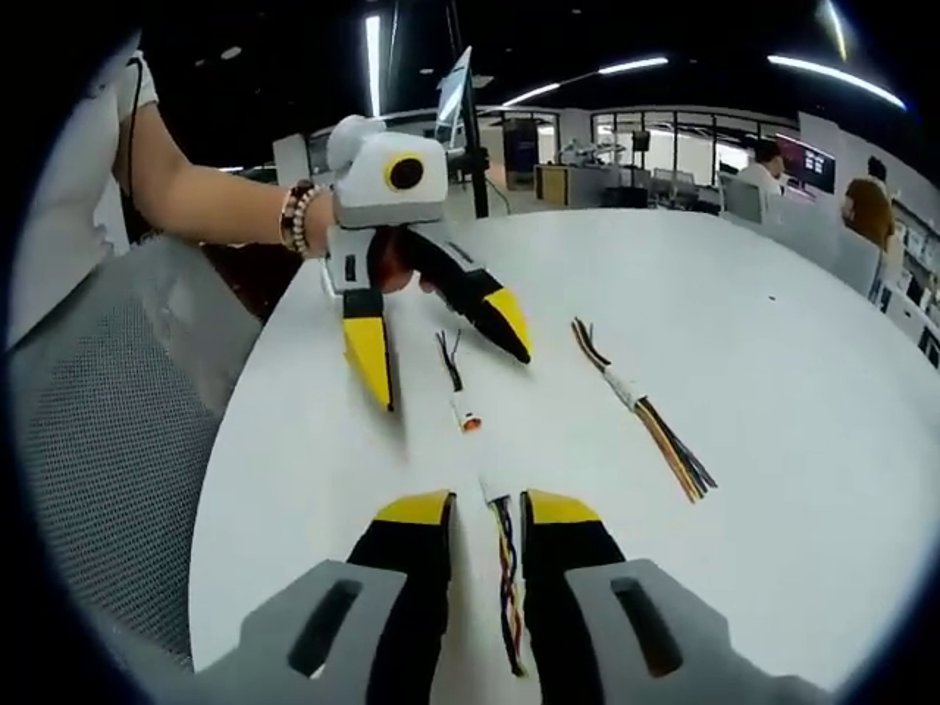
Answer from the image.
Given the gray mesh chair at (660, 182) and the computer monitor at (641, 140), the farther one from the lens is the gray mesh chair.
